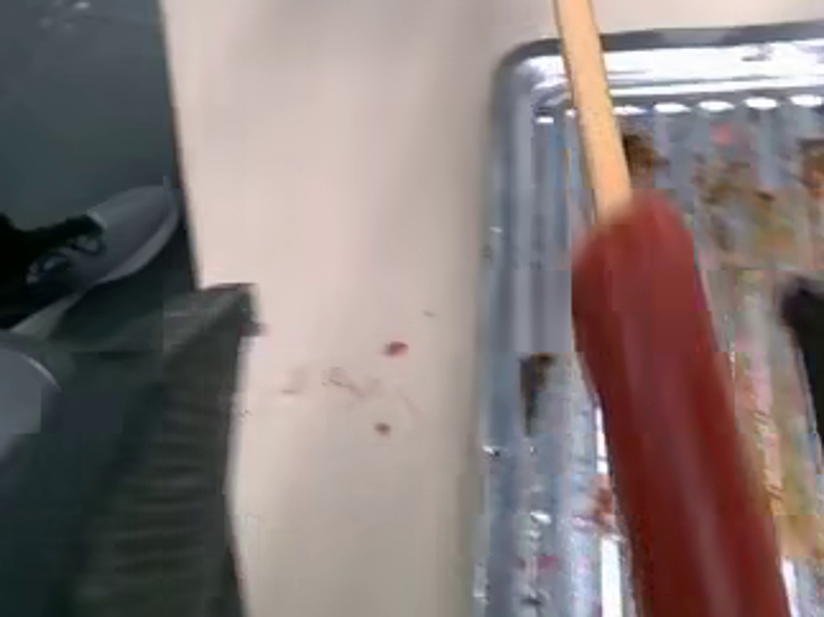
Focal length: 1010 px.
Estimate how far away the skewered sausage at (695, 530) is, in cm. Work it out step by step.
Actual size ≈ 1.4 cm
Opposite edges: (631, 548), (761, 512)
Apparent size = sqrt((761 - 631)^2 + (548 - 512)^2) = 135 px
Depth = focal length * actual size / apparent size = 1010 * 1.4 / 135 = 10.5 cm
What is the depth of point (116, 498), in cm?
6.4
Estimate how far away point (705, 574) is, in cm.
10.0
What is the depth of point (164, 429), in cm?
7.5
